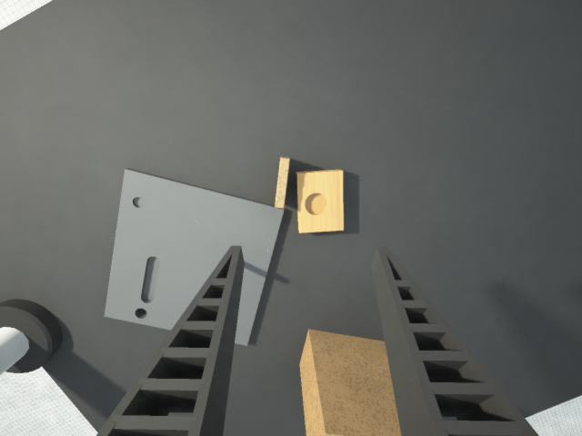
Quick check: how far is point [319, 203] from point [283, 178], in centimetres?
Around 6 centimetres
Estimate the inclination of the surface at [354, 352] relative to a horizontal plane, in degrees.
Around 90°
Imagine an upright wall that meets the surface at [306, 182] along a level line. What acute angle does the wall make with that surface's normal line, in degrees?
Around 0°
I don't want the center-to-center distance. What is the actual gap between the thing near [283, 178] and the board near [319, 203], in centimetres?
Around 1 centimetre
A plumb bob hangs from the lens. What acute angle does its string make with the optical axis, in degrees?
Around 14°
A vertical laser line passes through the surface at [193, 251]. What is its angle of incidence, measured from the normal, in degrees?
Around 0°
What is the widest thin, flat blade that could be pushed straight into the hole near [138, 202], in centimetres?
Around 1 centimetre
